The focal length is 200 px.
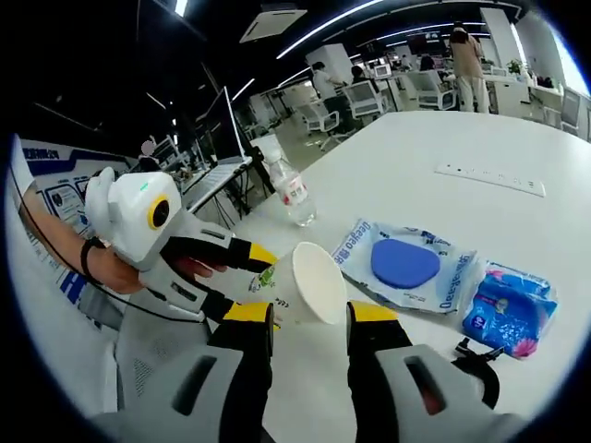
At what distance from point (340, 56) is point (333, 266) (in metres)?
5.626

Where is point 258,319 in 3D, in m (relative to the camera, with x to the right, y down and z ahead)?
(-0.022, 0.049, 0.080)

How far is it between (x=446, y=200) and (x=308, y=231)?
289 millimetres

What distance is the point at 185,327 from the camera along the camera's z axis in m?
0.280

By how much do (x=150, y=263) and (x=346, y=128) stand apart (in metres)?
3.300

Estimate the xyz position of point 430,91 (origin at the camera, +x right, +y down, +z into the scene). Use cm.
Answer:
(164.1, -162.2, 174.5)

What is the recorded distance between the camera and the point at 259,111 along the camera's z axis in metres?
4.817

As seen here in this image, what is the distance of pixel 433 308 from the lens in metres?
0.167

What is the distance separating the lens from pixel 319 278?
148mm

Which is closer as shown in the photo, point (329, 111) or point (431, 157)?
point (431, 157)

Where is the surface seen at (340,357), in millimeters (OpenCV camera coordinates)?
(43, 171, 187)

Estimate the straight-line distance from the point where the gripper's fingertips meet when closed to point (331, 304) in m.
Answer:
0.022

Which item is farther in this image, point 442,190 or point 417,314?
point 442,190

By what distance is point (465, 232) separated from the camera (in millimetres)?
229

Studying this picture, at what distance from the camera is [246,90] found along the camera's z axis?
4.468 metres

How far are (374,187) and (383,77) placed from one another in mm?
3320

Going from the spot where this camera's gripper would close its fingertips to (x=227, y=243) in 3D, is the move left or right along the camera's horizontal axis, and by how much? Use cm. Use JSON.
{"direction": "left", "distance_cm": 8.7}

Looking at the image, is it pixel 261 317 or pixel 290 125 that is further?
pixel 290 125

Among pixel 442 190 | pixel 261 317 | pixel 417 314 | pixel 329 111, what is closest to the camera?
pixel 261 317

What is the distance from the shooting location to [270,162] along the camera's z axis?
355mm

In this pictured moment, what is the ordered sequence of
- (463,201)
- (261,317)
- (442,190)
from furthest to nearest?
(442,190) → (463,201) → (261,317)

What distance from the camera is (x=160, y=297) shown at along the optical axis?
118mm

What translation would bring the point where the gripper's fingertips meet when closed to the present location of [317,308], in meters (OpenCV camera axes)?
(-0.002, 0.011, 0.001)

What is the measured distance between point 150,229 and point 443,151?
0.613 meters

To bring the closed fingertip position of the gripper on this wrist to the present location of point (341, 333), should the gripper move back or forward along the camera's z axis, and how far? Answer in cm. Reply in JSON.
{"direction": "forward", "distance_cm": 8.5}

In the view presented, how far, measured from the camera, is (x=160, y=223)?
0.118m

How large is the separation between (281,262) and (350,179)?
0.406 meters
